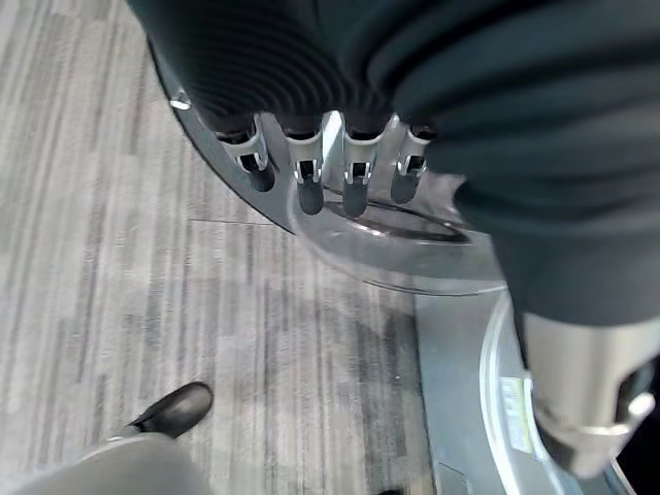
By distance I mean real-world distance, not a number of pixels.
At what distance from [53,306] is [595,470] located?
2.212 ft

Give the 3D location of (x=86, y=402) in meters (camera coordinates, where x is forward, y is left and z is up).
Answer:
(0.495, 0.387, -0.209)

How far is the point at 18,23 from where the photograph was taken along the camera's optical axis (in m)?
0.572

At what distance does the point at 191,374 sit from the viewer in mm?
537

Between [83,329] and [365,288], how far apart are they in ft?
1.573

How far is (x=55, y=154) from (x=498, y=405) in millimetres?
788

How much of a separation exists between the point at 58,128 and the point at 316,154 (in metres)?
0.653

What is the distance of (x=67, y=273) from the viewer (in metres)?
0.527

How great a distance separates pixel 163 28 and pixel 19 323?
64.9cm

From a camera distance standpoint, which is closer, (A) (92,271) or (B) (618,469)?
(B) (618,469)

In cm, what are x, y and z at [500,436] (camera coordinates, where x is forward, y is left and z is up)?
(38.5, -19.4, -20.2)

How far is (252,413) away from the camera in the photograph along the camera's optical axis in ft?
1.782

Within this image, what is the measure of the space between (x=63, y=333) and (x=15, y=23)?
58.2 centimetres

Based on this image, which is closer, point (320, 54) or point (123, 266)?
point (320, 54)

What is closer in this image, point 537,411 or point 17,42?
point 537,411

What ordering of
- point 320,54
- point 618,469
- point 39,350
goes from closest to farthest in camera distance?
point 320,54
point 618,469
point 39,350

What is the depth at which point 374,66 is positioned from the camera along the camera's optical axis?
6.2cm

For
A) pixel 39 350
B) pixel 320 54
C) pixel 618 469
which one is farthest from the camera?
pixel 39 350

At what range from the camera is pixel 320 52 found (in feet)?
0.215

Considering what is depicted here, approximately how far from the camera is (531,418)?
0.360 m

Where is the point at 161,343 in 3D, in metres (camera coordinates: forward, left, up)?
(0.537, 0.293, -0.128)

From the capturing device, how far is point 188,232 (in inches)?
22.87

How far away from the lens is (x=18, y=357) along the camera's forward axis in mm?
484
